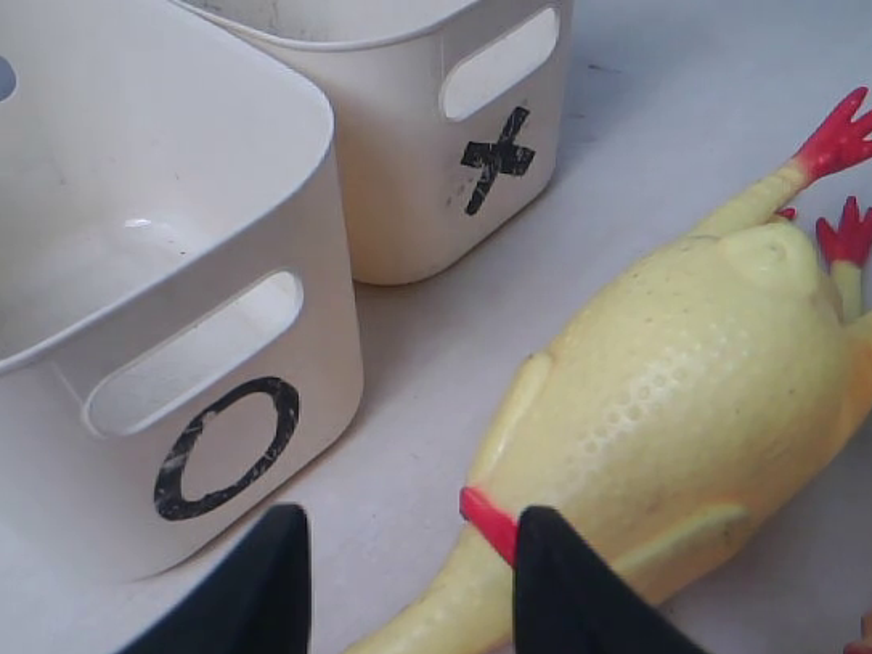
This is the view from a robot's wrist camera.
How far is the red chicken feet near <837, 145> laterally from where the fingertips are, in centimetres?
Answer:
16.0 cm right.
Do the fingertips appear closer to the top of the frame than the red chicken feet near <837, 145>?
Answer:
No.
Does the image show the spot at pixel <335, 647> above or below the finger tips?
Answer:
Below.
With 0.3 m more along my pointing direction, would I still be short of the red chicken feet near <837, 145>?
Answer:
No.
